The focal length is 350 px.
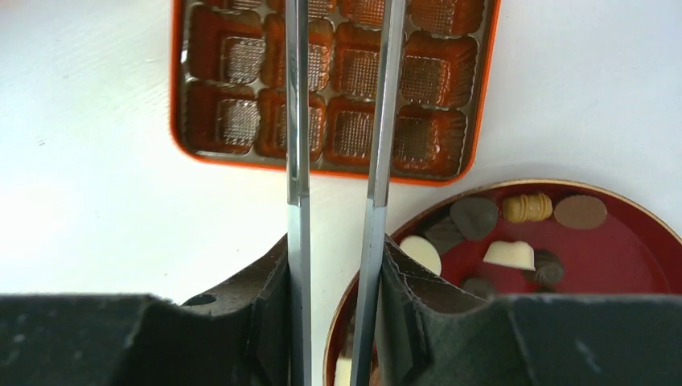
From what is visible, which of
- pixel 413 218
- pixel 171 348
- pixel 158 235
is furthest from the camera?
pixel 158 235

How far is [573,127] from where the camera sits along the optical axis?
0.262m

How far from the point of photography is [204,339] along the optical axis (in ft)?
0.156

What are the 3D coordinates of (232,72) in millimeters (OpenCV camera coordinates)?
(-76, -87, 247)

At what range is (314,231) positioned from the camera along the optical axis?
27.2 cm

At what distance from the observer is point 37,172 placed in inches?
10.34

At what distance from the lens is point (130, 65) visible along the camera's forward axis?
0.251 m

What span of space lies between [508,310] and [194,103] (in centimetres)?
22.0

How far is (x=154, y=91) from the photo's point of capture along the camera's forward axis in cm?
25.4

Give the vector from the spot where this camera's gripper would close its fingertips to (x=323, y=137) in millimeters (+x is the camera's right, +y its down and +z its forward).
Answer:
(-8, -53, 70)

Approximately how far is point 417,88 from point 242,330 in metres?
0.203

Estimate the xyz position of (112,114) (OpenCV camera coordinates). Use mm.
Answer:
(-168, -59, 257)

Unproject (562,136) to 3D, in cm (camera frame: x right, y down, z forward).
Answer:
(17.0, -4.4, 26.3)

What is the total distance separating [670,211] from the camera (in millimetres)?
273

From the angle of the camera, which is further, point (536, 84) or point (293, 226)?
point (536, 84)

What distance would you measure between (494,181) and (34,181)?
353 millimetres

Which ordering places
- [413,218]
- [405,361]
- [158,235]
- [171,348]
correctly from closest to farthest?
[171,348]
[405,361]
[413,218]
[158,235]

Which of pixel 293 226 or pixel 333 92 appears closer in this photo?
pixel 293 226

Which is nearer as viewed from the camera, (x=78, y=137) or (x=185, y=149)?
(x=185, y=149)

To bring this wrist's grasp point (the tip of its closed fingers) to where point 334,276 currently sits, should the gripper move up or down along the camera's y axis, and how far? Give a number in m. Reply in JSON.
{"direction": "down", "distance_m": 0.049}

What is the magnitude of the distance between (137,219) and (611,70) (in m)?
0.377

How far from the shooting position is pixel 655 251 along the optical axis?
26.4 cm

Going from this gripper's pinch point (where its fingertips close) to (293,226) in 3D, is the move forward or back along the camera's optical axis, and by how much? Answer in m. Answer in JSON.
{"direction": "back", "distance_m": 0.051}

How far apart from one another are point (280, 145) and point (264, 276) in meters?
0.147

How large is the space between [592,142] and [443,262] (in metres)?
0.146

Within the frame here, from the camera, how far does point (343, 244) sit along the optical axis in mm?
274

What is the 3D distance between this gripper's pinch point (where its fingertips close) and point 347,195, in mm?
119
